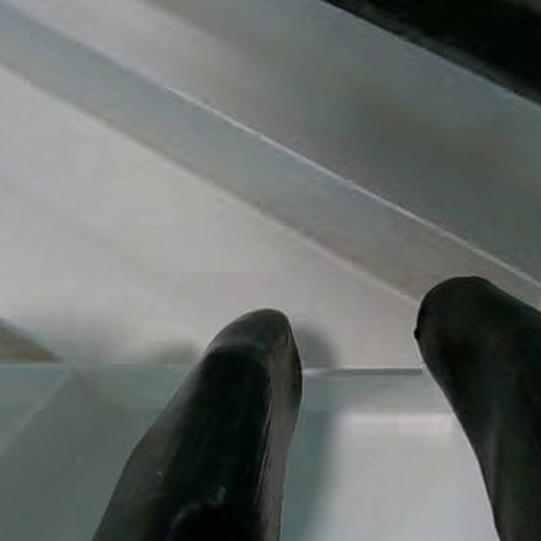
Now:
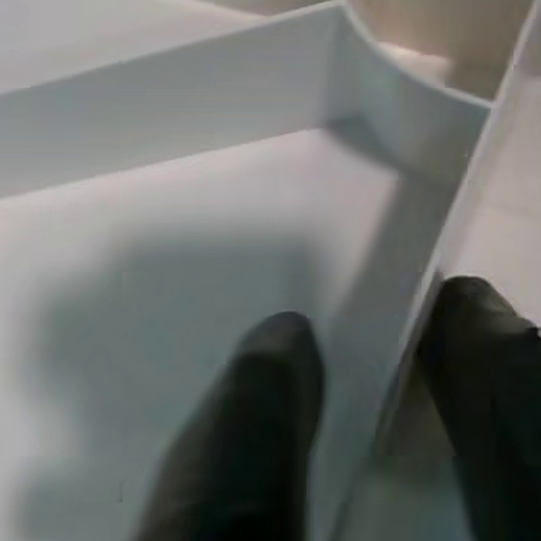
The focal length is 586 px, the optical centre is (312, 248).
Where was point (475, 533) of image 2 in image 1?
on the gripper
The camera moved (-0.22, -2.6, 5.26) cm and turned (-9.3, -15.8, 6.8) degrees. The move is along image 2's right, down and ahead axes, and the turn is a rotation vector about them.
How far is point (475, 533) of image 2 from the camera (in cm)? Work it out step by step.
Match in image 1: it moves with the camera, so can't triangulate
Estimated depth ≈ 7.5 cm
